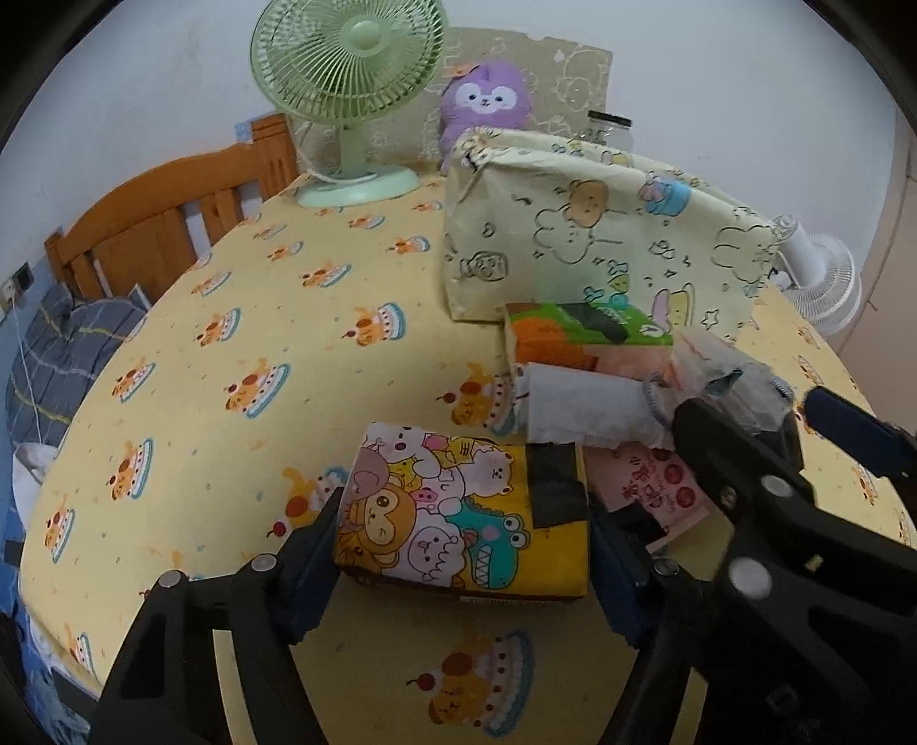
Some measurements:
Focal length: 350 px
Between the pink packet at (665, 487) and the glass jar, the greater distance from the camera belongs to the glass jar.
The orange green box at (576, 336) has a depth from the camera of 13.6 centimeters.
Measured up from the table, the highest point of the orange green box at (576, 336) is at 4.0 centimeters.
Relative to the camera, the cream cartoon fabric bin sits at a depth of 14.2 centimeters.
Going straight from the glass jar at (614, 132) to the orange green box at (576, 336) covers 49.1 centimeters.
